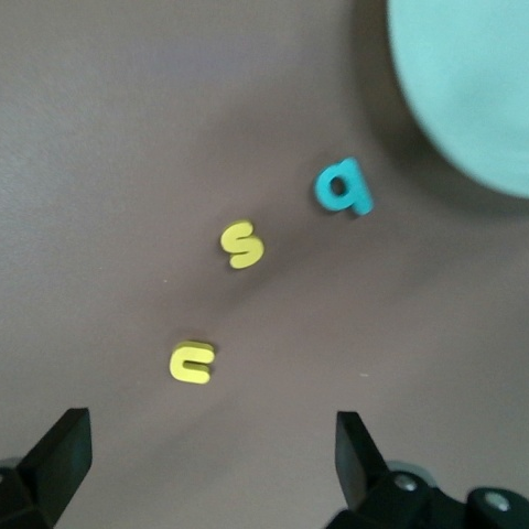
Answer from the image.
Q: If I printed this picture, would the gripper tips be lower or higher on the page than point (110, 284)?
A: Lower.
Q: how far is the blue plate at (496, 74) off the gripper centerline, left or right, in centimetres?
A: Right 14.2cm.
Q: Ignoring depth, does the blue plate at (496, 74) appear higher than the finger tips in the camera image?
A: Yes.
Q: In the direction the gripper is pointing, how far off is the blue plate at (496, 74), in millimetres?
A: 72mm.
